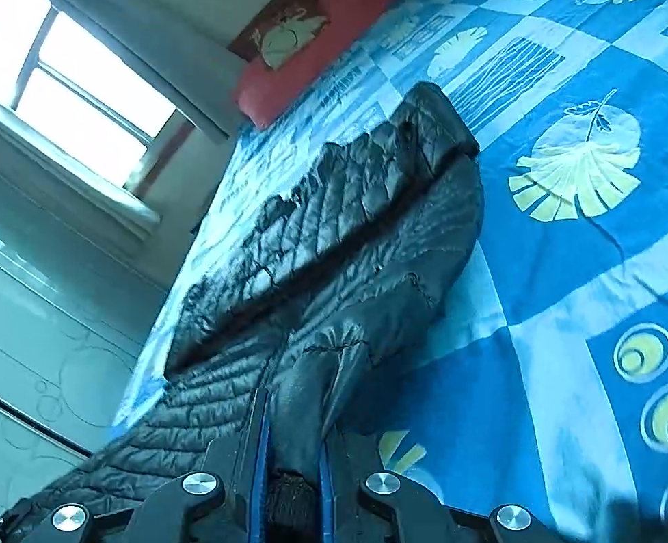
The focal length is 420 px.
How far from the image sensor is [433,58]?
2.165ft

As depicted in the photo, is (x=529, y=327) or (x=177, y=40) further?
(x=177, y=40)

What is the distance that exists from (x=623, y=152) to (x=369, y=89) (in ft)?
2.172

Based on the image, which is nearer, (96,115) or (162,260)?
(96,115)

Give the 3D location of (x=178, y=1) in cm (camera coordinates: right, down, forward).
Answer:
(-75.0, -140.8, 173.2)

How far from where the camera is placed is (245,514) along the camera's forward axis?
6.9 cm

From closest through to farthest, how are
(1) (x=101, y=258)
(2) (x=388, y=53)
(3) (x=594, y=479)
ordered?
(3) (x=594, y=479) → (2) (x=388, y=53) → (1) (x=101, y=258)

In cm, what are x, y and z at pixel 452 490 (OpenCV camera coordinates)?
(6.9, 12.1, 20.7)

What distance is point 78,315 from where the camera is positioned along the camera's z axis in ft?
7.384

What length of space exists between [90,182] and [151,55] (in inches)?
36.42

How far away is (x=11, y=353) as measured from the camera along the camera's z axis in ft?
5.855

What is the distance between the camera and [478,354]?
25.6cm

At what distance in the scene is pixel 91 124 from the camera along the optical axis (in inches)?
90.14

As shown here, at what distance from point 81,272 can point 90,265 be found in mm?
100

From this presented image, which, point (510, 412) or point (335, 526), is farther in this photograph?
point (510, 412)

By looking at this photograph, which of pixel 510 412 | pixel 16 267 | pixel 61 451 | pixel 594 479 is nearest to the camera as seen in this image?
pixel 594 479

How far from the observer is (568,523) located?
0.485ft

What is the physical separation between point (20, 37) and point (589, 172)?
3.051 metres

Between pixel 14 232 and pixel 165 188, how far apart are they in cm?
108.3

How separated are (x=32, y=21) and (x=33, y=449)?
101.20 inches

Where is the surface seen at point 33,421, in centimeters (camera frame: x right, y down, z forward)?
(-158.6, 78.3, 171.3)

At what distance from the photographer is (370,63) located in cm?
97.0

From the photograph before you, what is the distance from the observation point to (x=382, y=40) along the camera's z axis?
3.494 feet
